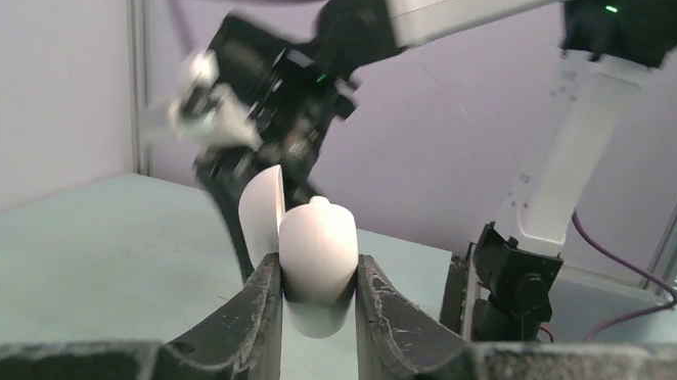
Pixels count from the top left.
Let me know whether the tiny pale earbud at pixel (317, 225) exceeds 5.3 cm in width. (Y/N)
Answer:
N
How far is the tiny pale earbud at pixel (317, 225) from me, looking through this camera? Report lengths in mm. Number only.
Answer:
126
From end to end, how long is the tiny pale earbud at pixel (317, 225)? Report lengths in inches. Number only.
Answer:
1.8
